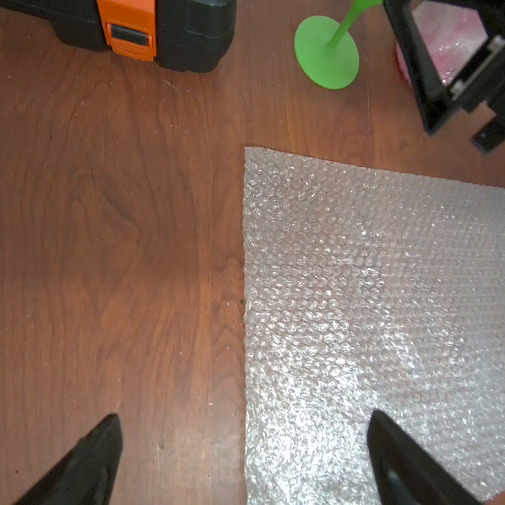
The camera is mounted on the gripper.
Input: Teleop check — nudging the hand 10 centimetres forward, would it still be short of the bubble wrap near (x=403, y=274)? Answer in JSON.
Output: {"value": true}
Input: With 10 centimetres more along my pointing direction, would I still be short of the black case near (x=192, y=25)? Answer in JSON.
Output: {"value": true}
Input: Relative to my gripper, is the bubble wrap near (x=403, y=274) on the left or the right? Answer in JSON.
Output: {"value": "right"}
